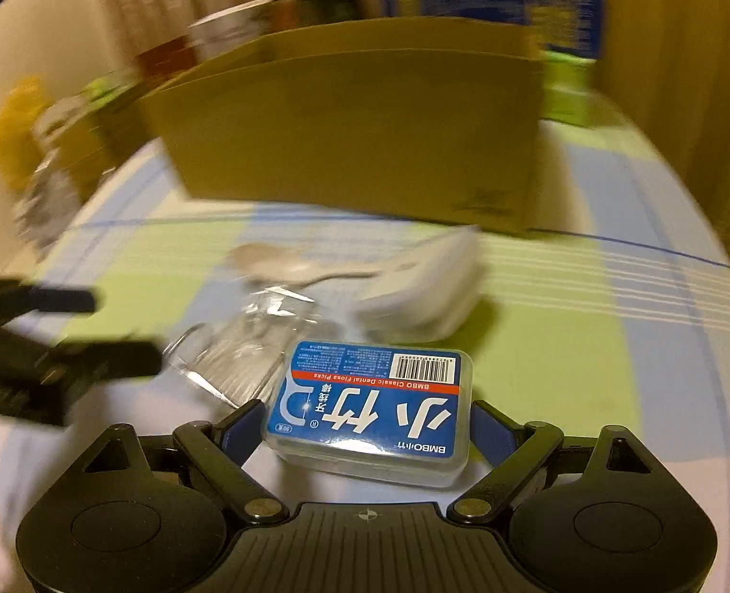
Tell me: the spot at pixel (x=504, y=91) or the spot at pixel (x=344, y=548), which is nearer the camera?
The spot at pixel (x=344, y=548) is closest.

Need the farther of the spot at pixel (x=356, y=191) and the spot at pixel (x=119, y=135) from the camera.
Probably the spot at pixel (x=119, y=135).

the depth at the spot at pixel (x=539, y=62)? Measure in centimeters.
About 14.4 cm.

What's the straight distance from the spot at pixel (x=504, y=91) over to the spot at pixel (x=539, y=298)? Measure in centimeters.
About 12.5 cm apart.

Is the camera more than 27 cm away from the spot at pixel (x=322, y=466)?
no

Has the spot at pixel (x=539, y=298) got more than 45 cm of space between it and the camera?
no

